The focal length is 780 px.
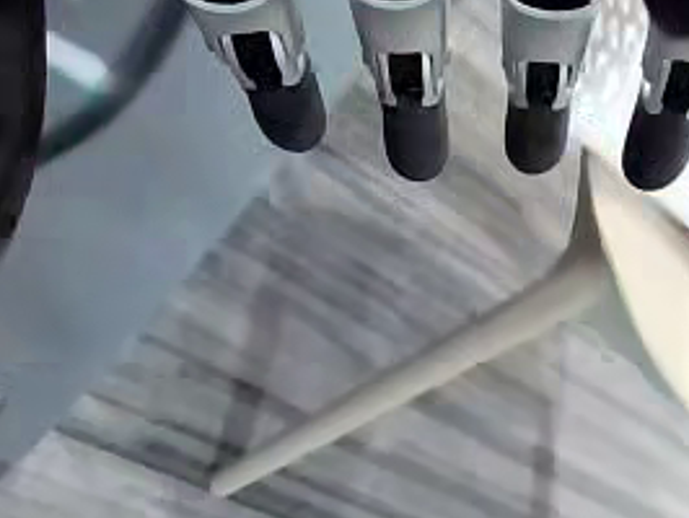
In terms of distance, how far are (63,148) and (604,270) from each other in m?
0.226

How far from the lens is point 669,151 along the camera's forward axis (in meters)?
0.154

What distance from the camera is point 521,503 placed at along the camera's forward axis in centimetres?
83.7

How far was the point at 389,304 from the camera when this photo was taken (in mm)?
874

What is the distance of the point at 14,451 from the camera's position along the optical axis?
539 mm

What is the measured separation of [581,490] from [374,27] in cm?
86.2

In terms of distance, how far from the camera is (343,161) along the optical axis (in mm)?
942

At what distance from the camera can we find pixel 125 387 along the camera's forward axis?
0.669m

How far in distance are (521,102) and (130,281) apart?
231mm

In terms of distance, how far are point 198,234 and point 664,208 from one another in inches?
9.00

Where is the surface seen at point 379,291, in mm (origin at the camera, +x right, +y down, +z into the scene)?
(41, 36, 873)

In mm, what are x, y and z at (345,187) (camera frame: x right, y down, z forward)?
(6, -79, 922)

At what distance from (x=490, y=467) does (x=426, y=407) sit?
10.1 centimetres

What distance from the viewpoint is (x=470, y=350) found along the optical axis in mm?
438

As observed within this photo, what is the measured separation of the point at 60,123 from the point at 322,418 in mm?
307

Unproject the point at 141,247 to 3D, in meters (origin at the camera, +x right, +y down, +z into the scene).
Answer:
(-0.076, -0.003, 0.331)

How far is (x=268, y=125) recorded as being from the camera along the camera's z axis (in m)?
0.160

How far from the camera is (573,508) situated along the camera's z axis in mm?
873
